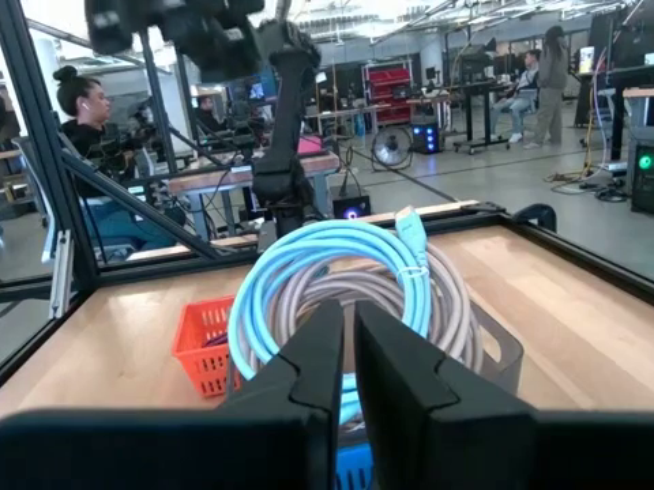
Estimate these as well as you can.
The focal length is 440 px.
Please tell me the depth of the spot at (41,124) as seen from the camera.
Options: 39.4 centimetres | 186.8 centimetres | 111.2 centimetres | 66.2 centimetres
66.2 centimetres
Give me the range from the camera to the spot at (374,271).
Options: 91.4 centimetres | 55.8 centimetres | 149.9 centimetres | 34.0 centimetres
34.0 centimetres
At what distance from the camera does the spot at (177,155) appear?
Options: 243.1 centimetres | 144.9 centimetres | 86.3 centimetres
243.1 centimetres
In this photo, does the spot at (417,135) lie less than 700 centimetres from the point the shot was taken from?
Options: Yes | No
Yes
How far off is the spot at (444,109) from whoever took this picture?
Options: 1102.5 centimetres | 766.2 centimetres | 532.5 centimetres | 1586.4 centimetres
532.5 centimetres
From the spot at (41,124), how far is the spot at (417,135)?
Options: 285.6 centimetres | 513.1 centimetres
513.1 centimetres
